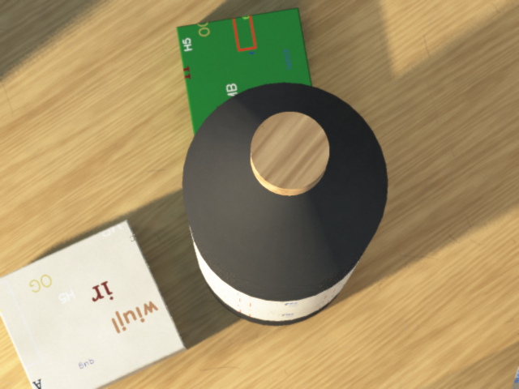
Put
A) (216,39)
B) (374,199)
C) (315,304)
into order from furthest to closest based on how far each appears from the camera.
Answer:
(216,39), (315,304), (374,199)

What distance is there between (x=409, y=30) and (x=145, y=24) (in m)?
0.15

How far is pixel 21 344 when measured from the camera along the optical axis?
35.54 inches

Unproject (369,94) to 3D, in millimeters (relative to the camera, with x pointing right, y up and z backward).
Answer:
(63, 57, -953)

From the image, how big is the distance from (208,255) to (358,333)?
0.23m

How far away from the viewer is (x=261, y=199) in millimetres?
659

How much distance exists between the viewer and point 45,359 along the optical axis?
0.90m

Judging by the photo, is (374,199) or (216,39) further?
(216,39)

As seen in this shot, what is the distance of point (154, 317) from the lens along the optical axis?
90.6 centimetres

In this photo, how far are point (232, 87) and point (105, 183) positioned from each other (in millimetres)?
92

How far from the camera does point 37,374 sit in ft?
2.95

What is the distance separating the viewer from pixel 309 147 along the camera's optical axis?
2.074ft

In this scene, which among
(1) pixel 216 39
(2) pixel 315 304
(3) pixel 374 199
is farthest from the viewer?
(1) pixel 216 39

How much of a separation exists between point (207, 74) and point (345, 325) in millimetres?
161

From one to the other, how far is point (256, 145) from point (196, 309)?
1.033ft

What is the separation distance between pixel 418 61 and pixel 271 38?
0.09 meters

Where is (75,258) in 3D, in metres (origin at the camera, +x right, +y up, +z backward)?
(-0.101, -0.035, -0.910)

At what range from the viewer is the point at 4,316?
90.5 centimetres

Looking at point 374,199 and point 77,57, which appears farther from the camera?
point 77,57

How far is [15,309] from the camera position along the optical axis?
0.91 metres

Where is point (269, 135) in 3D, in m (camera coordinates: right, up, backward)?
(0.004, 0.022, -0.633)

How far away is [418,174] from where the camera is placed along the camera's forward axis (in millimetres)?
947
